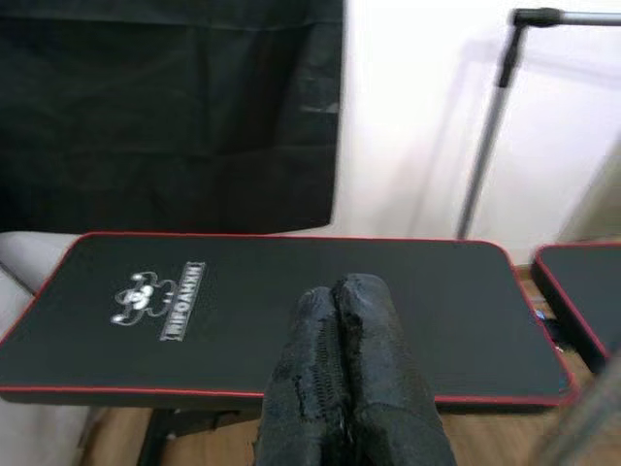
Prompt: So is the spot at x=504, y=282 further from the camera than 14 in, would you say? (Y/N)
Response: Y

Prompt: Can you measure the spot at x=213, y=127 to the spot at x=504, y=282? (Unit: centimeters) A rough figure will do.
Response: ~51 cm

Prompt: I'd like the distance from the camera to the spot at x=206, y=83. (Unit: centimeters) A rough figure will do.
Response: ~59 cm

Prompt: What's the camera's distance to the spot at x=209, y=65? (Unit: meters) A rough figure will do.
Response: ~0.57 m

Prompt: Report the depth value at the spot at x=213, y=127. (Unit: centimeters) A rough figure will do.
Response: ~63 cm

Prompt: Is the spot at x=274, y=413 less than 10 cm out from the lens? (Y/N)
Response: Y

